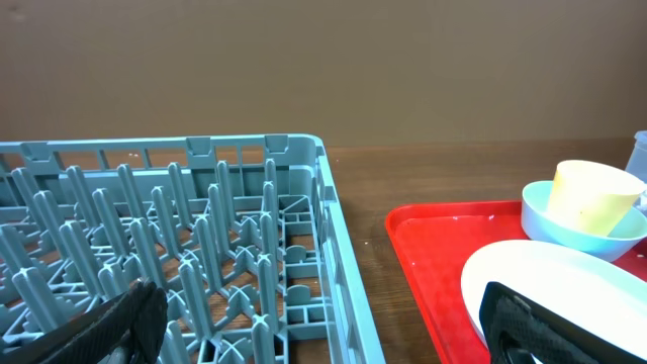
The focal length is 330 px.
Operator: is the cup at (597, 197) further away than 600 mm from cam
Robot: no
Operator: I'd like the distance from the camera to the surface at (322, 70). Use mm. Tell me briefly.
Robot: The z-distance from the camera to the surface at (322, 70) is 555 mm.
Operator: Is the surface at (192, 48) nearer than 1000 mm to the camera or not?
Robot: yes
